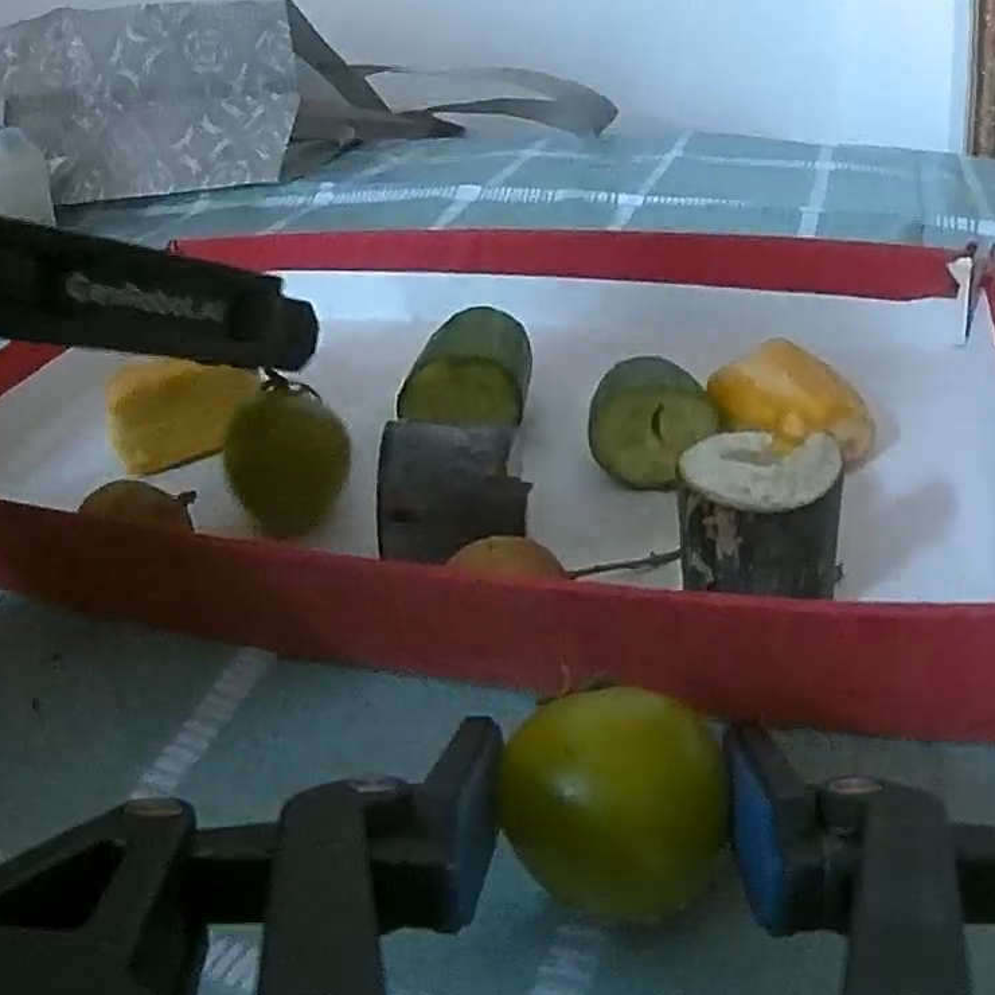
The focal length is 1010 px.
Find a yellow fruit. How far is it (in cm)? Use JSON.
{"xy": [496, 557], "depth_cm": 19.6}
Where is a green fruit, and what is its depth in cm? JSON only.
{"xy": [616, 793], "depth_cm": 11.8}
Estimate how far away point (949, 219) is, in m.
0.460
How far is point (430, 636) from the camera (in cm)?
19.2
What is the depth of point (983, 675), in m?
0.167
